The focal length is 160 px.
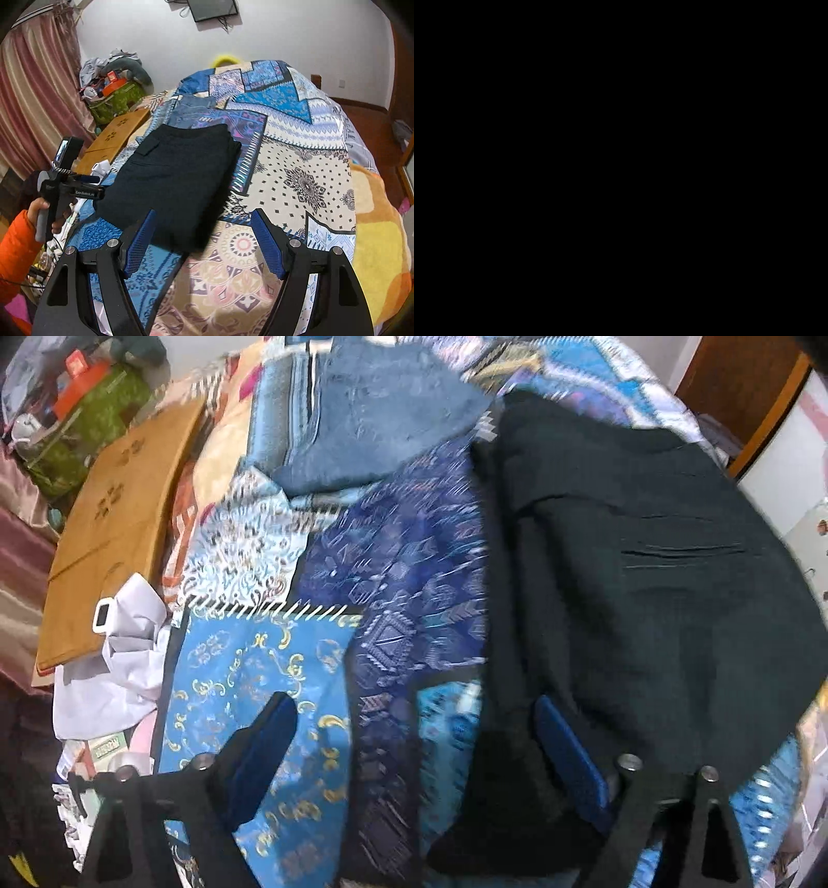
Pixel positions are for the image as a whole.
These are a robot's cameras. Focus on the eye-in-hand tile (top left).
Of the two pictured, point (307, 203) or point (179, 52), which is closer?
point (307, 203)

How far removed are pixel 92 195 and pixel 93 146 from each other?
2.380 feet

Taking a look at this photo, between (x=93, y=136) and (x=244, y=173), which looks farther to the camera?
(x=93, y=136)

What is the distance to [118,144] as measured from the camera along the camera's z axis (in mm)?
681

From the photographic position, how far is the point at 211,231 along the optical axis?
180 millimetres

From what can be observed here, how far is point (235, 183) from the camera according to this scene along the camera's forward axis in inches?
9.50

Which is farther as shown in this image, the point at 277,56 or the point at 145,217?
the point at 277,56

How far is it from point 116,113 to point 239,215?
5.661 feet

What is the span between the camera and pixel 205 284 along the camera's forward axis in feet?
0.421

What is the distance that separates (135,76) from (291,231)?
185.4cm

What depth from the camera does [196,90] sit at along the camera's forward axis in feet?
2.325

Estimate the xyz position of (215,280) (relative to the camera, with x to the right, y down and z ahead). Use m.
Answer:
(0.014, 0.107, 0.131)

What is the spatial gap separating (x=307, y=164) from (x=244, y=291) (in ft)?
0.947

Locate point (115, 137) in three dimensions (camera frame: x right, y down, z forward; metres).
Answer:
(-0.455, -0.178, 0.740)

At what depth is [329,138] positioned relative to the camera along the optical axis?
0.313m

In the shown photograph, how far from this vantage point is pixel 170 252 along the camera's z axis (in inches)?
6.48

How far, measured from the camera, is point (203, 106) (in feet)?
2.008

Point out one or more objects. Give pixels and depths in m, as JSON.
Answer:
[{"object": "patterned bedspread", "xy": [297, 165], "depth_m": 0.287}]
